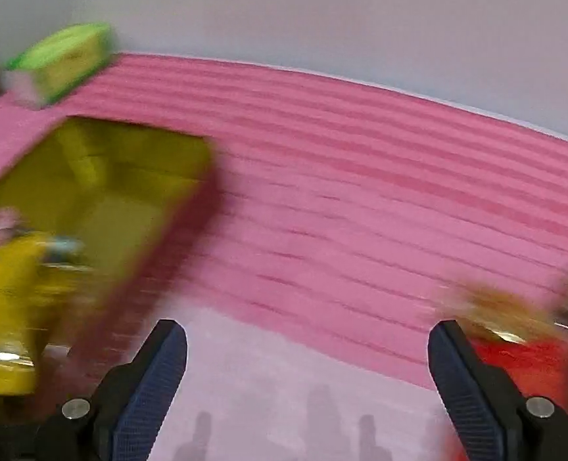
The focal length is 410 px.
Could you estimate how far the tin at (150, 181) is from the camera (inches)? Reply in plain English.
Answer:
From the viewpoint of this photo, the tin at (150, 181) is 12 in away.
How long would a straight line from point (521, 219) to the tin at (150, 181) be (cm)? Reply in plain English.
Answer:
The real-world distance between point (521, 219) and the tin at (150, 181) is approximately 29 cm.
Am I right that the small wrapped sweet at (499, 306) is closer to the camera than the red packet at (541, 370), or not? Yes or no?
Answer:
no
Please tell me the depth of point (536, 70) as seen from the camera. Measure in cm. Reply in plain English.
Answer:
The z-distance from the camera to point (536, 70) is 31 cm.
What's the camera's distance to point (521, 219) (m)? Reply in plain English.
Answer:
Point (521, 219) has a depth from the camera of 0.27 m.
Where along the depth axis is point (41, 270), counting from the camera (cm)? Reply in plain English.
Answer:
Point (41, 270) sits 20 cm from the camera.
